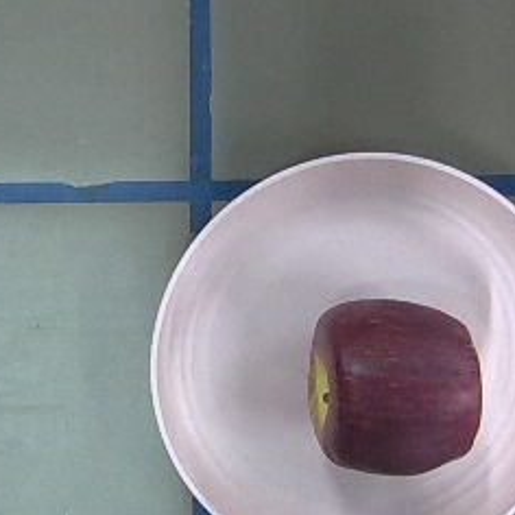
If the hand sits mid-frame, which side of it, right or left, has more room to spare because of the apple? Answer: left
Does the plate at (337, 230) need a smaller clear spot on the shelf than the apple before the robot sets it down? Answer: no
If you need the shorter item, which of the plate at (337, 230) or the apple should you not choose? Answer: the plate
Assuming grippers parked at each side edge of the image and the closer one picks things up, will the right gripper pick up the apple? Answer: yes
